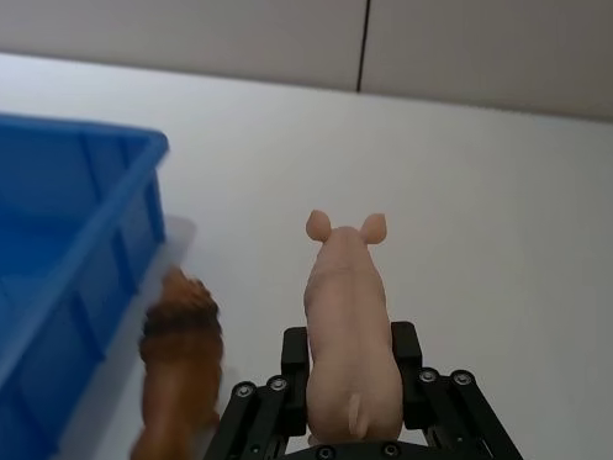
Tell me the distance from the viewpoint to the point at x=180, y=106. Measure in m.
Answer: roughly 0.486 m
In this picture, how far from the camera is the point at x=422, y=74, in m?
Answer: roughly 0.513 m
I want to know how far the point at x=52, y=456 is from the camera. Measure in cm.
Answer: roughly 22.1 cm
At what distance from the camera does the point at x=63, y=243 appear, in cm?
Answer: roughly 32.4 cm
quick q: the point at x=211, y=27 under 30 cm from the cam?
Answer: no
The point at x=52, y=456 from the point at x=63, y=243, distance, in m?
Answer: roughly 0.145 m
